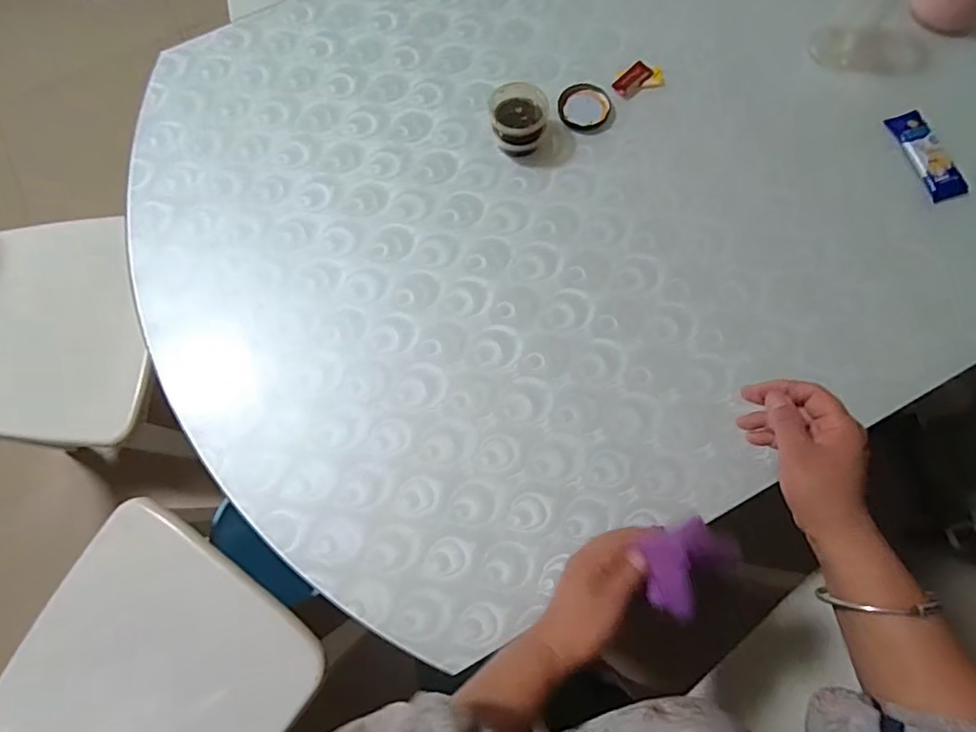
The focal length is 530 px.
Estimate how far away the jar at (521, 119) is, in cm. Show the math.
Endpoints: (518, 81), (518, 156)
Actual span ≈ 9.1 cm
Span in pixels = 156 - 81 = 75 px
Depth = focal length · actual span / span in pixels = 530 · 9.1 / 75 = 64.3 cm
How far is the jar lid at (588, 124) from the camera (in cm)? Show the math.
Endpoints: (557, 108), (613, 108)
Actual span ≈ 7.1 cm
Span in pixels = 613 - 557 = 56 px
Depth = focal length · actual span / span in pixels = 530 · 7.1 / 56 = 67.2 cm
